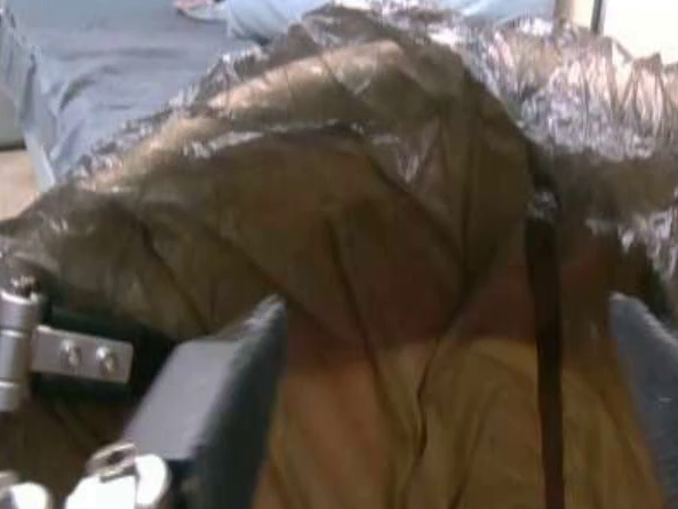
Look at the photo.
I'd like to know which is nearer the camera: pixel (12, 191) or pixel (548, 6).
pixel (548, 6)

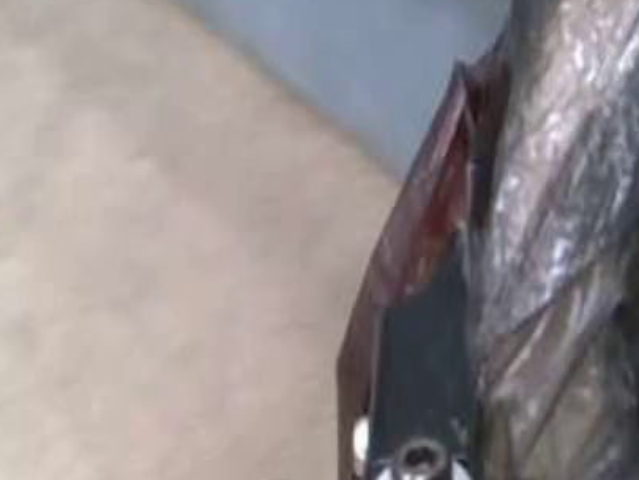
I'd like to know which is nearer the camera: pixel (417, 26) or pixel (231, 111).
pixel (417, 26)

